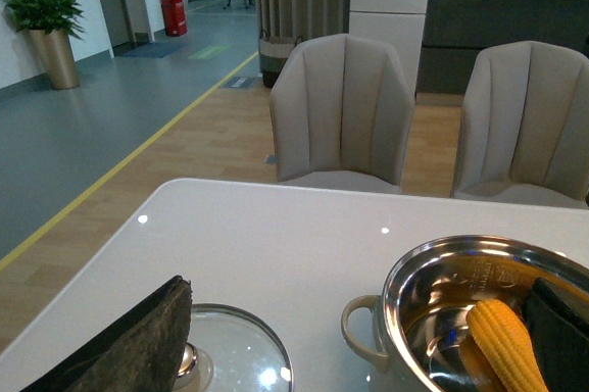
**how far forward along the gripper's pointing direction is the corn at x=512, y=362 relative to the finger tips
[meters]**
0.186 m

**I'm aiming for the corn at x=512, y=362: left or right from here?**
right

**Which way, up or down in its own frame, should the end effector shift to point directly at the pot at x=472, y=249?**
down

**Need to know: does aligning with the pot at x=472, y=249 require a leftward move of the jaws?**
no

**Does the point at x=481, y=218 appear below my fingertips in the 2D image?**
no

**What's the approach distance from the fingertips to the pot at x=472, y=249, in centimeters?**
28.8 cm

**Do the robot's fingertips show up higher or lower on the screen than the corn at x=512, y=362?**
higher

